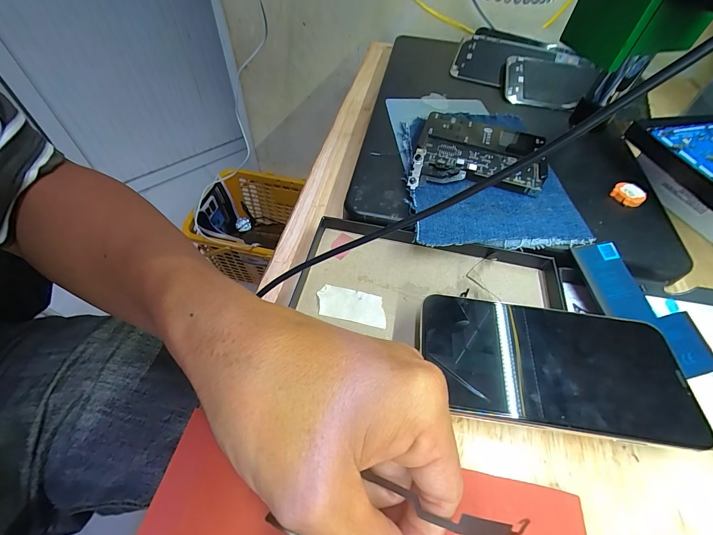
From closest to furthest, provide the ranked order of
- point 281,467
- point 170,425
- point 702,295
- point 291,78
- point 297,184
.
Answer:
point 281,467, point 702,295, point 170,425, point 291,78, point 297,184

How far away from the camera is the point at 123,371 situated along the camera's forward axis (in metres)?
0.293

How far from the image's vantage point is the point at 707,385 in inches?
7.61

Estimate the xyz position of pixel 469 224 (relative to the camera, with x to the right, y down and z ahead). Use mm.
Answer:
(81, -31, 232)

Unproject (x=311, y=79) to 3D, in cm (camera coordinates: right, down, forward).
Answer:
(-8.5, -35.9, 61.2)

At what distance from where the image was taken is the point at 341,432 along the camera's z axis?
0.105 m

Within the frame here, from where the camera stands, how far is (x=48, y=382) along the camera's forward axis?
0.942ft

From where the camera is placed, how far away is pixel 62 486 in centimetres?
29.2

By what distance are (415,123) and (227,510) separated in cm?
31.9

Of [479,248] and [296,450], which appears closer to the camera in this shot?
[296,450]

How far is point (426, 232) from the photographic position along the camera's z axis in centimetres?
22.9

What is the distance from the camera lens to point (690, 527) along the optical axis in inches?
6.07

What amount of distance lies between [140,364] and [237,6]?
573 mm

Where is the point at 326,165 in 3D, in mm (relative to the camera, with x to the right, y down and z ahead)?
(-29, -97, 305)

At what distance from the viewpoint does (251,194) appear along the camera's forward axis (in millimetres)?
871

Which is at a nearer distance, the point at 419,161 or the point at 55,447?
the point at 419,161

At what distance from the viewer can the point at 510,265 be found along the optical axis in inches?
9.44

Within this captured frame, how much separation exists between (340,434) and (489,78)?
396 mm

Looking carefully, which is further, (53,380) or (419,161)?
(53,380)

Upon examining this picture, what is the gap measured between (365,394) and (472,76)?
38.2 centimetres

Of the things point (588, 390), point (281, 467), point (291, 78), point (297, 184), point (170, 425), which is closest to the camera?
point (281, 467)

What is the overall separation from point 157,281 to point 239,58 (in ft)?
2.103
